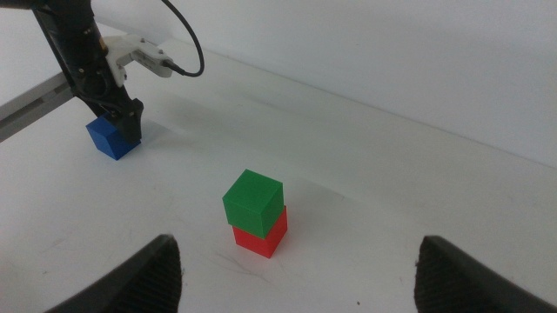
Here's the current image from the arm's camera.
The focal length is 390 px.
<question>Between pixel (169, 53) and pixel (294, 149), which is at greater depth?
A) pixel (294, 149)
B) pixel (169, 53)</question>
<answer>B</answer>
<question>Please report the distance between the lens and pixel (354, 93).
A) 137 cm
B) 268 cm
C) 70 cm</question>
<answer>C</answer>
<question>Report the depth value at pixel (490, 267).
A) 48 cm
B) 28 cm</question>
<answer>A</answer>
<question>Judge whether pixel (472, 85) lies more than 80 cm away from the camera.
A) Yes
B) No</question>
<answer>B</answer>
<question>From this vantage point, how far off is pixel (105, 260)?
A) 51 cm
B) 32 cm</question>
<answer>A</answer>
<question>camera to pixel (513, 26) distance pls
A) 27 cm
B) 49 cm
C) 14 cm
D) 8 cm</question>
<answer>B</answer>
